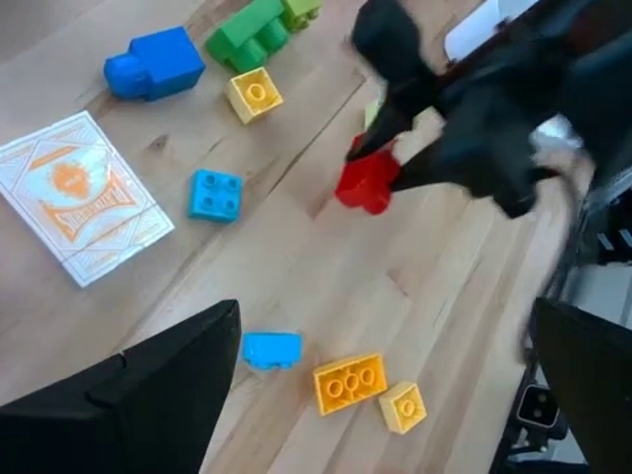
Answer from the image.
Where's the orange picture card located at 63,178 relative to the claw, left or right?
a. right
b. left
b
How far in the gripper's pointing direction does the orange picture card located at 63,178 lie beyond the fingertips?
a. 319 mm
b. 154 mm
b
